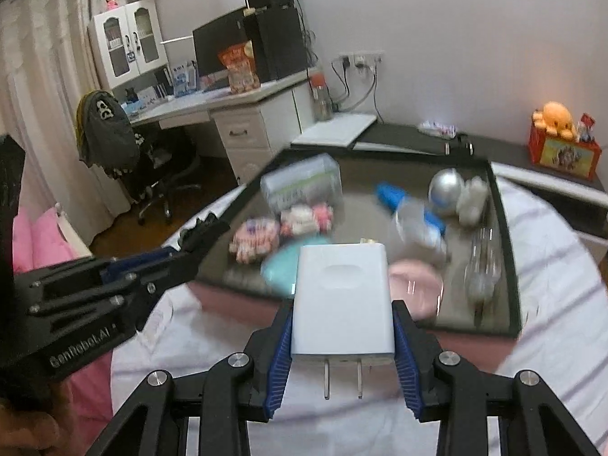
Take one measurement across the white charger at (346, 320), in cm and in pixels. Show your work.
Real span ≈ 3.8 cm
Endpoints: (293, 323), (392, 319)
Span in pixels = sqrt((392 - 293)^2 + (323 - 319)^2) = 99 px
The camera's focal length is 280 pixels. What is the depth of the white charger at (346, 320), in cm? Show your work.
Depth = focal length * real span / span in pixels = 280 * 3.8 / 99 = 10.7 cm
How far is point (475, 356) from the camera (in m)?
0.168
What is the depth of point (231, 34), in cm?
116.9
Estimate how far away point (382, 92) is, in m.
1.282
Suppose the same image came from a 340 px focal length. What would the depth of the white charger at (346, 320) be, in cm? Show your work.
Depth = focal length * real span / span in pixels = 340 * 3.8 / 99 = 13.1 cm
